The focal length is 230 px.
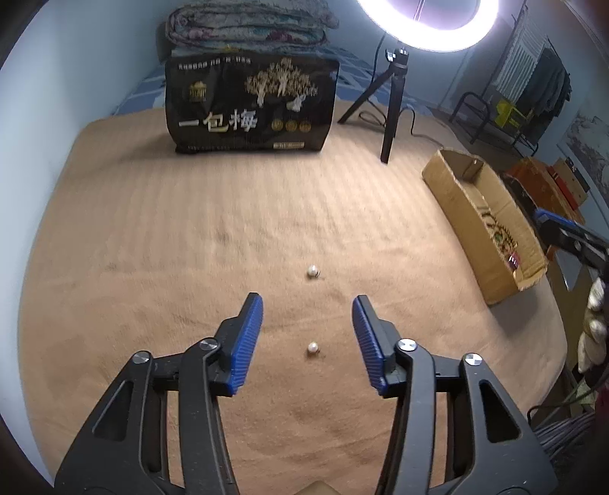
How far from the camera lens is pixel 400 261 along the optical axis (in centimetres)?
26.3

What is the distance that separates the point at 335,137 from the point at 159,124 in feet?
1.084

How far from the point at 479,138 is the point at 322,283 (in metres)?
2.243

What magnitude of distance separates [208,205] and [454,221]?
0.347 meters

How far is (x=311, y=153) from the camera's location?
347 millimetres

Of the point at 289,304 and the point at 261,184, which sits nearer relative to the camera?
the point at 289,304

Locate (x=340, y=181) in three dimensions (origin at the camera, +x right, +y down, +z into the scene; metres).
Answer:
(0.050, -0.084, 0.322)

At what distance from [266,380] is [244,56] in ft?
1.165

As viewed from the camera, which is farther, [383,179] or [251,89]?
[383,179]

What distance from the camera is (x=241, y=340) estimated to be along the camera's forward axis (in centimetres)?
8.0

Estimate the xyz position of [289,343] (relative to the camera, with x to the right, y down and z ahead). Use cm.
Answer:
(-1.4, 9.1, 19.4)

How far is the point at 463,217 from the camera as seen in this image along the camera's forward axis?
0.932 feet

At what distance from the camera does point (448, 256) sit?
28.2 centimetres

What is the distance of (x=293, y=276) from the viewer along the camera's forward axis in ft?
0.756

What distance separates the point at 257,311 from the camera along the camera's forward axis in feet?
0.349

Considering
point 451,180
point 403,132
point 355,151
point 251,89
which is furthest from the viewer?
point 403,132

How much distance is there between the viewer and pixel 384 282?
24.3cm

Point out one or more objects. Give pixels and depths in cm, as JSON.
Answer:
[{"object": "cardboard box", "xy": [457, 183], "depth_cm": 28.1}, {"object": "black tripod", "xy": [393, 103], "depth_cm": 32.4}, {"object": "black snack bag", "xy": [251, 103], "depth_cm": 27.3}]
